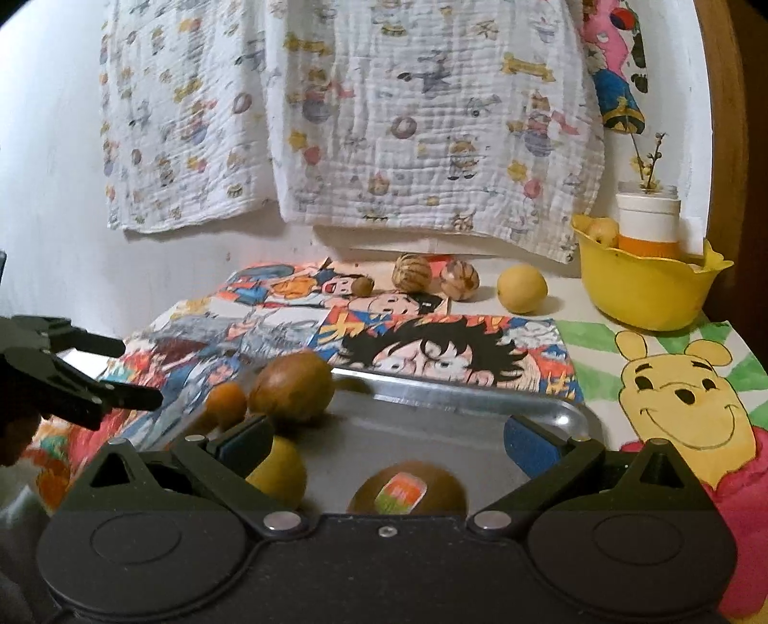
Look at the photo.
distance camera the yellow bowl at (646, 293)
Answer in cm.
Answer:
Approximately 30.0 centimetres
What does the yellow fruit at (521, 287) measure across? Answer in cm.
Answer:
Approximately 5.7 centimetres
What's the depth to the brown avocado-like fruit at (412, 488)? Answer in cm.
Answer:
Approximately 14.6 centimetres
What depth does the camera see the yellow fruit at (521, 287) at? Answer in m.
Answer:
Approximately 0.385 metres
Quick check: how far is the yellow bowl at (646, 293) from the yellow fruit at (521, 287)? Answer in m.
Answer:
Approximately 0.145 metres
